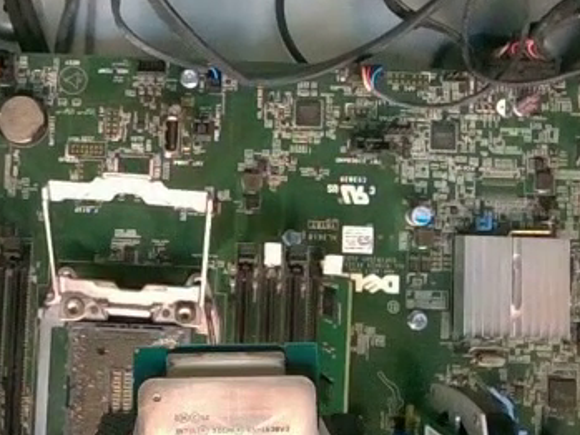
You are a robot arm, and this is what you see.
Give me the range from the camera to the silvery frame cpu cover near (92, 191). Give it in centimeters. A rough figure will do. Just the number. 27
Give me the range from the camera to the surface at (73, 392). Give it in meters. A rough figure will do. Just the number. 0.27
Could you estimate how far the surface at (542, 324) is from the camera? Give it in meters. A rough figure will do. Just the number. 0.29
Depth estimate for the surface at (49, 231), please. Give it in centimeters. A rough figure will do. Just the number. 26
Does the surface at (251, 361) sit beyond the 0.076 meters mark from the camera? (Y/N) Y.
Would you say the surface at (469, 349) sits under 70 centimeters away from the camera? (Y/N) Y.
